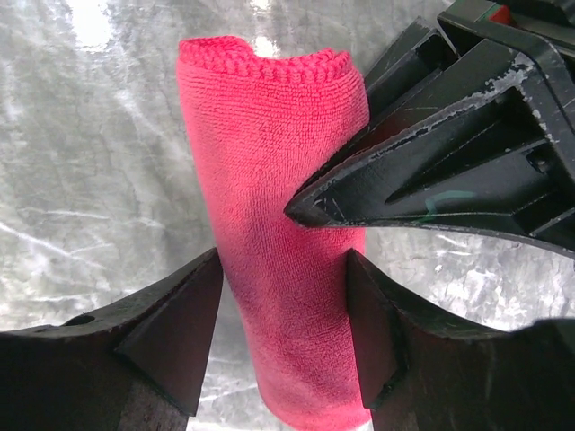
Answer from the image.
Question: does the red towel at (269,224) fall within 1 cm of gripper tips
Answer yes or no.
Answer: No

